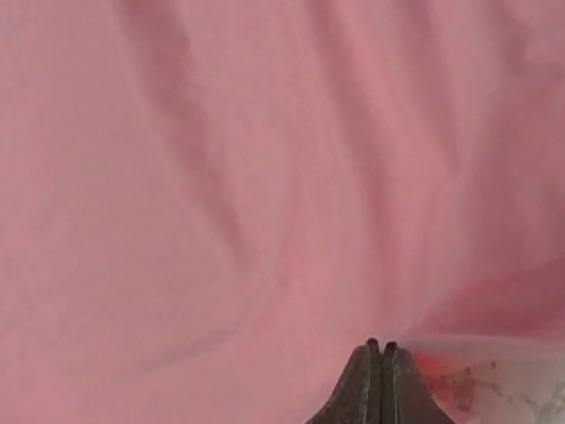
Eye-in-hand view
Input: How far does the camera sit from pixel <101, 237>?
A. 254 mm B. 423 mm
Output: B
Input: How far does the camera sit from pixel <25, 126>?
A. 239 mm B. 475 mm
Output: B
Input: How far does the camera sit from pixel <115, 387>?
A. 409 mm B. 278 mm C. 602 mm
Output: A
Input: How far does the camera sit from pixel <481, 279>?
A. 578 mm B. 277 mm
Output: B
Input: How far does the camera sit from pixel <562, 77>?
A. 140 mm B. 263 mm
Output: B
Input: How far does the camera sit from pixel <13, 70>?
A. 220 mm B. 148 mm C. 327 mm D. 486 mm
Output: D
